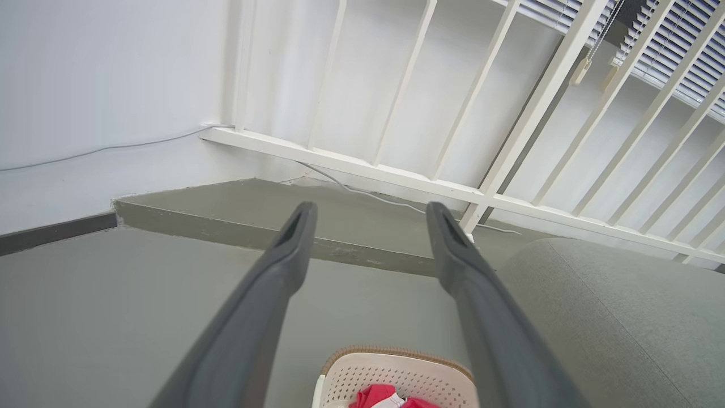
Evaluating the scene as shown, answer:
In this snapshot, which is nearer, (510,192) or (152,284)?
(152,284)

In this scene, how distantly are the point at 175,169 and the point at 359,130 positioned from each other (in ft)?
1.927

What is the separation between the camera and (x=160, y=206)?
672mm

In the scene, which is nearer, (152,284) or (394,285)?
(152,284)

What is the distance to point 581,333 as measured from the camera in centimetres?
45.0

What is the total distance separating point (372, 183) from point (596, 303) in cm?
76.1

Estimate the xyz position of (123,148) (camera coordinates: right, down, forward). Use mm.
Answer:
(-526, -104, 590)

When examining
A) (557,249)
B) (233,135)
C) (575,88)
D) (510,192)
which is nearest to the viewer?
(557,249)

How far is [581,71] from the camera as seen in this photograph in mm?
769

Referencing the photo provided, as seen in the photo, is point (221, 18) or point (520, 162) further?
point (520, 162)

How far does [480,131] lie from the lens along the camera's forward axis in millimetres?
1041

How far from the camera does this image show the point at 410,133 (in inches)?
40.37

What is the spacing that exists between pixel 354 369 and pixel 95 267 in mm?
590

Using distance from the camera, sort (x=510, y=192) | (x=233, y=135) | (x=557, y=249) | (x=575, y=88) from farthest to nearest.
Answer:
1. (x=510, y=192)
2. (x=575, y=88)
3. (x=233, y=135)
4. (x=557, y=249)

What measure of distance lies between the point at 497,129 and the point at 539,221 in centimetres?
46.6

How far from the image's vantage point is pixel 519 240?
1080mm

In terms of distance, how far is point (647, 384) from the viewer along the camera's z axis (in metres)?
0.350

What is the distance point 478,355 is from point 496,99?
3.589 feet

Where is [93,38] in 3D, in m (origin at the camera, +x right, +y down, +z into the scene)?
(-0.476, -0.280, 0.459)

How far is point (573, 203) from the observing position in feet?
3.629

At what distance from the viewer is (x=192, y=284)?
1.995 ft

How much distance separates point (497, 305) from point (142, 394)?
1.961 feet

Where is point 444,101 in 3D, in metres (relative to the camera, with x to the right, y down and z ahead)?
(0.294, -0.334, 0.974)
